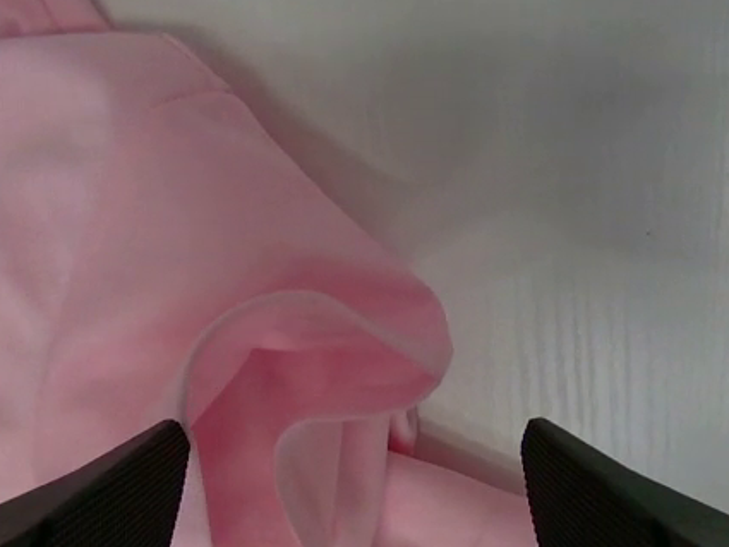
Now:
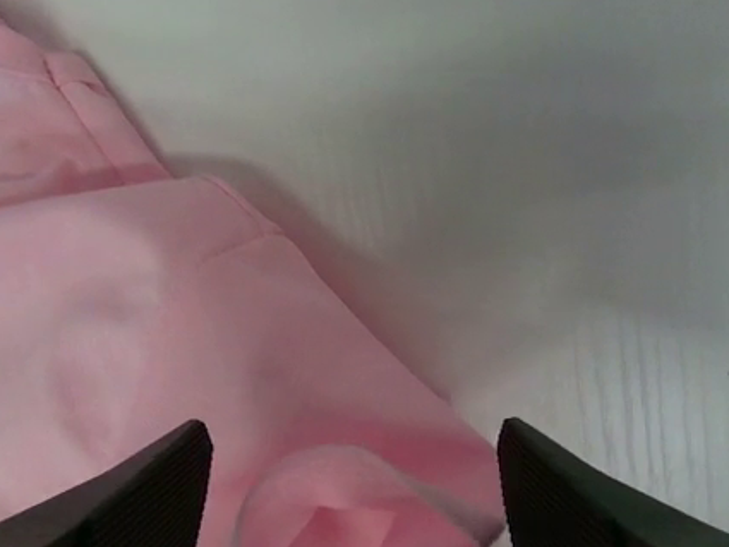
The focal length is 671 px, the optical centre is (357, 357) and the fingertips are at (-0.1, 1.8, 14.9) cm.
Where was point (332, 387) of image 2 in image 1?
[281, 231]
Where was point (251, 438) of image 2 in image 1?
[199, 278]
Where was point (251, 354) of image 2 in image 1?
[202, 197]
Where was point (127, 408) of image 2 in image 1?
[76, 253]
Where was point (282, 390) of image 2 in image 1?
[234, 233]
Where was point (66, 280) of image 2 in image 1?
[10, 124]
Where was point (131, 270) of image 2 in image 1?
[77, 114]
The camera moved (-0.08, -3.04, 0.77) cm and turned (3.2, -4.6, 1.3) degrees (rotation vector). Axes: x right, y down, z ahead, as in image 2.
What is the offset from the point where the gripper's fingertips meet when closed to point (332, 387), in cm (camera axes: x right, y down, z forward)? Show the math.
In image 1: (281, 231)
Lens distortion: small
With the camera's turn undone = (281, 231) rotated by (-3.2, 4.6, -1.3) degrees = (333, 271)
Disparity in y = 271 - 387 = -116 px
Pixels from centre = 271 - 357 = -86 px
Depth = (focal length * move down - pixels from centre * move ahead) / disparity = (671 * (-3.04) - (-86) * 0.77) / (-116) = (-2039.84 - (-66.22)) / (-116) = -1973.62 / (-116) = 17.0 cm
Right of the camera = (x - centre x) * depth / focal length = (332 - 357) * 17.0 / 671 = -0.6 cm
Down from the camera = (y - centre y) * depth / focal length = (387 - 357) * 17.0 / 671 = 0.8 cm
From the fingertips = (right, down, depth) - fingertips = (-0.6, 0.8, 17.0) - (-0.1, 1.8, 14.9) = (-0.5, -1.0, 2.1) cm
If I closed now, would that point be between the fingertips? no
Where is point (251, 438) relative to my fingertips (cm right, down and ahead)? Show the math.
In image 1: (199, 278)
Lens distortion: small
With the camera's turn undone = (199, 278) rotated by (-3.2, 4.6, -1.3) degrees = (254, 320)
Disparity in y = 320 - 438 = -118 px
Pixels from centre = 320 - 357 = -37 px
Depth = (focal length * move down - pixels from centre * move ahead) / disparity = (671 * (-3.04) - (-37) * 0.77) / (-118) = (-2039.84 - (-28.49)) / (-118) = -2011.35 / (-118) = 17.0 cm
Right of the camera = (x - centre x) * depth / focal length = (251 - 357) * 17.0 / 671 = -2.7 cm
Down from the camera = (y - centre y) * depth / focal length = (438 - 357) * 17.0 / 671 = 2.1 cm
From the fingertips = (right, down, depth) - fingertips = (-2.7, 2.1, 17.0) - (-0.1, 1.8, 14.9) = (-2.6, 0.3, 2.1) cm
If I closed now, would that point be between the fingertips? maybe
